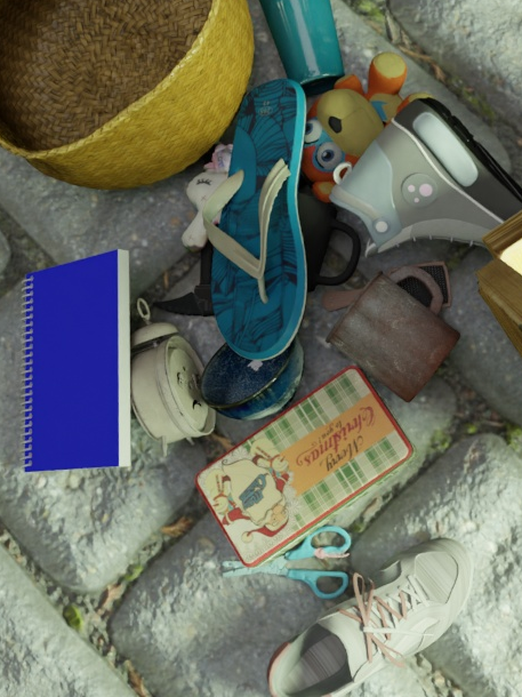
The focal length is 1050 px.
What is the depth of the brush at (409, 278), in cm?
108.9
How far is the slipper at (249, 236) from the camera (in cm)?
101.9
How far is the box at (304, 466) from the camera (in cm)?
104.8
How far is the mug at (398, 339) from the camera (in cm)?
104.4
